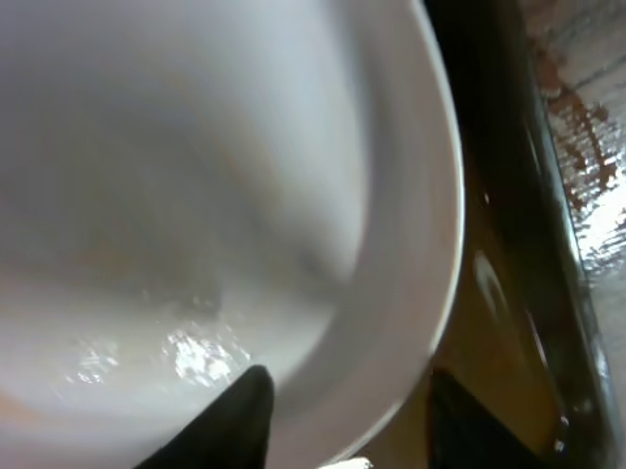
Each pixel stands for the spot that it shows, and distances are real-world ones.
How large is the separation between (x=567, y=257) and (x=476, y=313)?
28 mm

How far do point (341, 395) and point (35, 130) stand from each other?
100 mm

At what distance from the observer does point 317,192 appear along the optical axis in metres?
0.099

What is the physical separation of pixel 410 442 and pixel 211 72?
0.125 metres

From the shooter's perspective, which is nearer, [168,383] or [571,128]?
[571,128]

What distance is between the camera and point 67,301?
11.4cm

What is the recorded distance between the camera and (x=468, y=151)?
0.092 meters

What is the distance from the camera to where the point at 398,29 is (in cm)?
8.0

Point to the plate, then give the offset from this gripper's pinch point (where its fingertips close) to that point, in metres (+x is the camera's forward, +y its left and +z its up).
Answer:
(128, 170), offset (0.005, 0.049, 0.049)

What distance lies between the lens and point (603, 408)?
0.420 feet

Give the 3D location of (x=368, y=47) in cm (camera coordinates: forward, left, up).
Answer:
(8.4, -1.1, 3.7)

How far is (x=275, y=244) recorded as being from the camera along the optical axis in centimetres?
10.6

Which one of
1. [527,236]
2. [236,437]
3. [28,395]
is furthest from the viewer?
[28,395]

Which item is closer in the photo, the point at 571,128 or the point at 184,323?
the point at 571,128

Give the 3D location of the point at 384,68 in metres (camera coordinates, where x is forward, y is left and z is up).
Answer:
(0.085, -0.015, 0.034)

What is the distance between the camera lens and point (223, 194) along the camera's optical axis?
10.1cm

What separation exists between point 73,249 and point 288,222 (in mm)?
53

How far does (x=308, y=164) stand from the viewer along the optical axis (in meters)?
0.097
